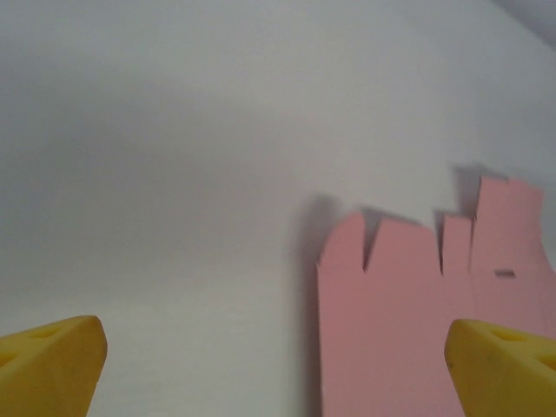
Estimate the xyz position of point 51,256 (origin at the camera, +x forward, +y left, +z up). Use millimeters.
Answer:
(143, 95, -20)

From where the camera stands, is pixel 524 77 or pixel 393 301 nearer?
pixel 393 301

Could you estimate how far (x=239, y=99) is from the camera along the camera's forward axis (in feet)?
0.698

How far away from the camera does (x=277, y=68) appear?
0.236 m

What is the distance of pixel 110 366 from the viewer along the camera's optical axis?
14.6 centimetres

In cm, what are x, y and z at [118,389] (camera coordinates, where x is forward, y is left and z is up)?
(14.5, 6.7, -7.8)

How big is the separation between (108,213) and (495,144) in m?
0.421

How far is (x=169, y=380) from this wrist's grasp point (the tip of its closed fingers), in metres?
0.093

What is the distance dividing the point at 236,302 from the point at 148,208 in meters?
0.067

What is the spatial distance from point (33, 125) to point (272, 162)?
125mm

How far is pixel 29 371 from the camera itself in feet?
0.217

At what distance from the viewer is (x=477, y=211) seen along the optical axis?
1.087 feet

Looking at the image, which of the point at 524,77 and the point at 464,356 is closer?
the point at 464,356

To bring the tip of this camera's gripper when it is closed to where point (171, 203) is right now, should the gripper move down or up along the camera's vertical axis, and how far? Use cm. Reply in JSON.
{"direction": "up", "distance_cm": 3.7}

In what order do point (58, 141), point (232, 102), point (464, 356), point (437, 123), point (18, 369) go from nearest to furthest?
point (18, 369) → point (464, 356) → point (58, 141) → point (232, 102) → point (437, 123)

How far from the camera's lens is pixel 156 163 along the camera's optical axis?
0.578 ft

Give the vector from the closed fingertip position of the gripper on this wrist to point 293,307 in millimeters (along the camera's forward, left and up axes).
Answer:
(108, -9, -24)

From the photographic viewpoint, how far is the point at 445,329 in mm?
274

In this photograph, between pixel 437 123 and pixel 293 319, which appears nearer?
pixel 293 319

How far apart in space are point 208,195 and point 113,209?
0.049 m

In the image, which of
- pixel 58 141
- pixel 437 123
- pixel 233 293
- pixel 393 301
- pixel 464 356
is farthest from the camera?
pixel 437 123

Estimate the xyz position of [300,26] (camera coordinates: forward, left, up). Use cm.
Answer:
(25.8, -1.9, 13.9)

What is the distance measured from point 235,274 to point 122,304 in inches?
2.30

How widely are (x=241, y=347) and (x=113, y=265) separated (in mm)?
77

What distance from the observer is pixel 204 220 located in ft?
0.602

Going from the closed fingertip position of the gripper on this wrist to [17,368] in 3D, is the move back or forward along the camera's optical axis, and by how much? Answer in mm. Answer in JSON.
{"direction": "back", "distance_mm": 29}

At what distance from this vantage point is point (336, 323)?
21.5 cm
